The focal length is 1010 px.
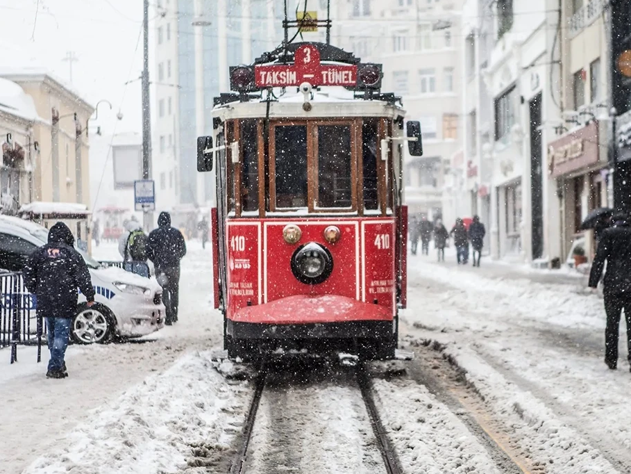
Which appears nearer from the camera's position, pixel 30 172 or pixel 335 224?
pixel 335 224

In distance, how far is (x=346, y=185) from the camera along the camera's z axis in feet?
35.2

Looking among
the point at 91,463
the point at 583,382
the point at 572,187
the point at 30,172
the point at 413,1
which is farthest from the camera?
the point at 413,1

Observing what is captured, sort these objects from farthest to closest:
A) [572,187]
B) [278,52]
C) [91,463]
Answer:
[572,187], [278,52], [91,463]

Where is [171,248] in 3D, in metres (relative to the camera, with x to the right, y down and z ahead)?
(-2.37, 0.19, 16.81)

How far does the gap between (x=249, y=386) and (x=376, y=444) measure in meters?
3.34

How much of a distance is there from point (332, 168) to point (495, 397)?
2998 millimetres

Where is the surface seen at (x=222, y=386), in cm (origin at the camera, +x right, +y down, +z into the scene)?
(-95, 152, 1043)

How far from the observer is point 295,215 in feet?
34.9

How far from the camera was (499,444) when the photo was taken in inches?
293

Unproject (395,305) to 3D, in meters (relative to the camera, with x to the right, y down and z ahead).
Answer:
(0.86, 0.73, 10.87)

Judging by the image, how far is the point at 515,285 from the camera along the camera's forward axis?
2398 centimetres

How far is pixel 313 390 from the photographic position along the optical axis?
1031cm

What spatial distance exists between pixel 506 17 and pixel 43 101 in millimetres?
19410

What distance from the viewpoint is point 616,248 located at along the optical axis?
10820 mm

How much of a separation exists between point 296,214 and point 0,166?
28588 millimetres

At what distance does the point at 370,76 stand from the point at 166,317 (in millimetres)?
7816

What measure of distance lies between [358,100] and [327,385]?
303cm

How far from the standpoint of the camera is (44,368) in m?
12.2

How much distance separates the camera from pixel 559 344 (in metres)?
13.9

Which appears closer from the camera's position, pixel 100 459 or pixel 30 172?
pixel 100 459

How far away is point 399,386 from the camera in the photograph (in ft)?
33.7

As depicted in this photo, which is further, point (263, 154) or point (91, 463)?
point (263, 154)
